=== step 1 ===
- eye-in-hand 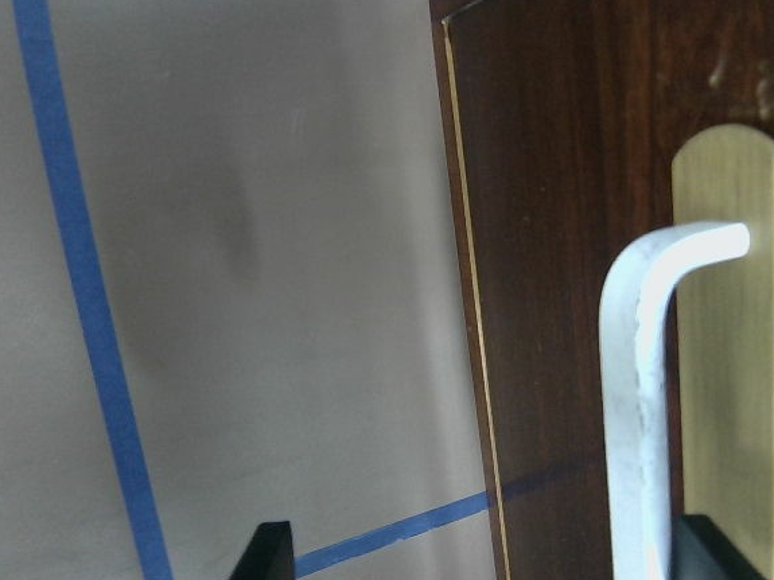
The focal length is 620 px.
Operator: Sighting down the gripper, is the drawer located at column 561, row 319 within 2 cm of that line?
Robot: Nope.
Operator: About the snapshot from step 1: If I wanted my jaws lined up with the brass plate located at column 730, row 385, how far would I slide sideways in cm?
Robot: Right: 5.7 cm.
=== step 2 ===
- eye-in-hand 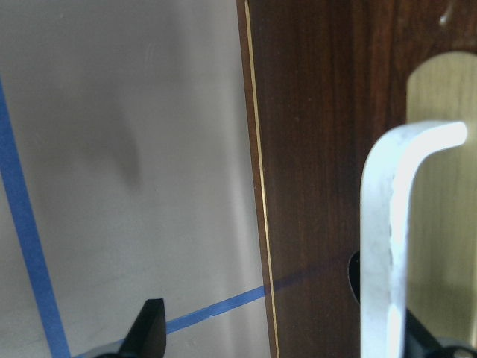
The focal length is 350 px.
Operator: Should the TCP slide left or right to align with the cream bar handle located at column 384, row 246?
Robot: Right.
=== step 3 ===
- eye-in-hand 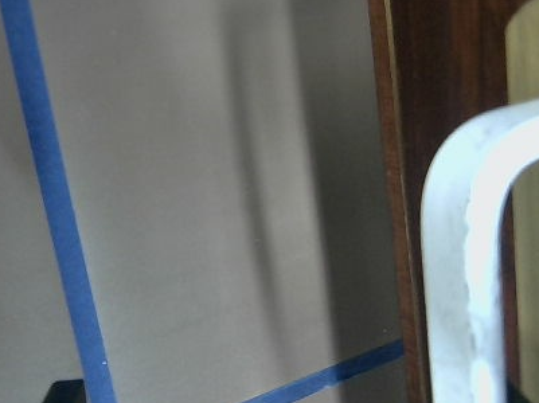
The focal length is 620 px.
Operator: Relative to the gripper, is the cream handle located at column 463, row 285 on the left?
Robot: Nope.
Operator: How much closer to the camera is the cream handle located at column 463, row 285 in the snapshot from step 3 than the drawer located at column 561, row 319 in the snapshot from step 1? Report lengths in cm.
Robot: 9.0 cm.
